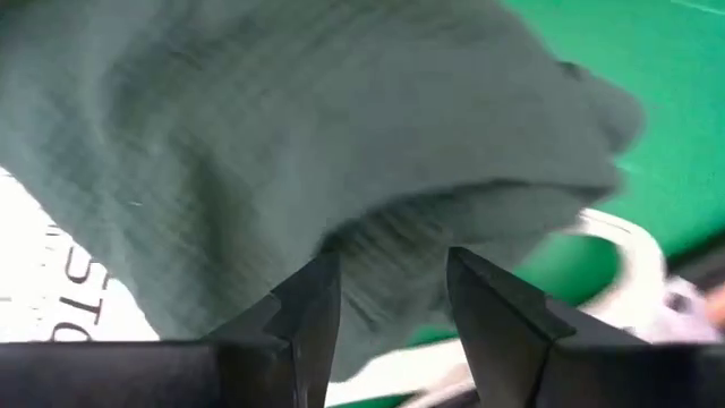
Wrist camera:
**Less than 14 cm from the camera: is that where the point at (571, 28) is? Return a boolean.**
False

**Less than 9.2 cm from the camera: is that where the point at (138, 239) is? Return a boolean.**
False

**Less than 30 cm from the camera: is that where the point at (28, 53) is? Return a boolean.**
True

**Less than 30 cm from the camera: is that where the point at (632, 286) is? Return a boolean.**
True

**Less than 6 cm from the camera: is that where the point at (583, 133) is? Return a boolean.**
False

**Less than 10 cm from the camera: is that where the point at (467, 382) is? Return a boolean.**
False

